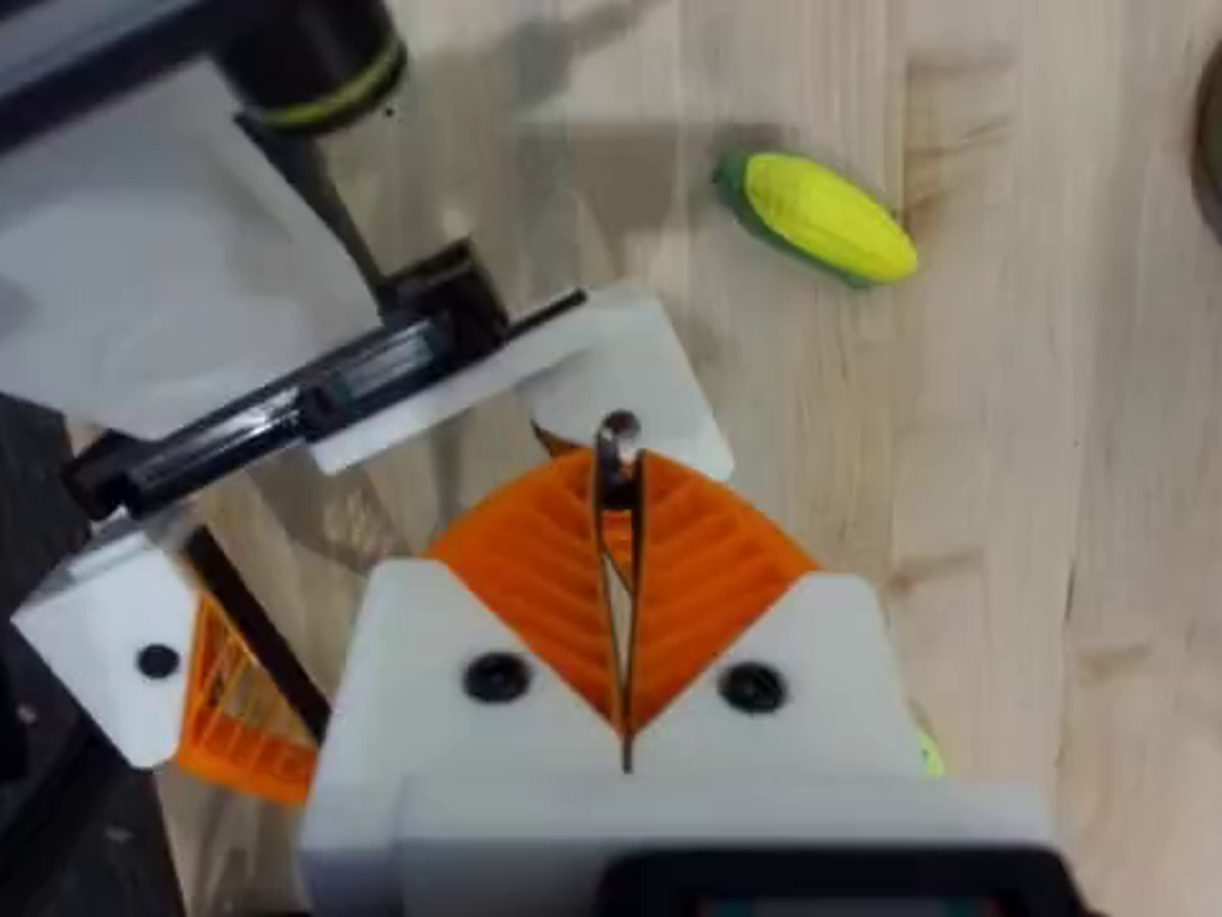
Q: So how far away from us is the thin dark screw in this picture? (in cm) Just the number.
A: 19.0
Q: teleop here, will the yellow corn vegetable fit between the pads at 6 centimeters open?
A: Yes.
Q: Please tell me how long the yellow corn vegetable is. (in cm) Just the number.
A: 9.0
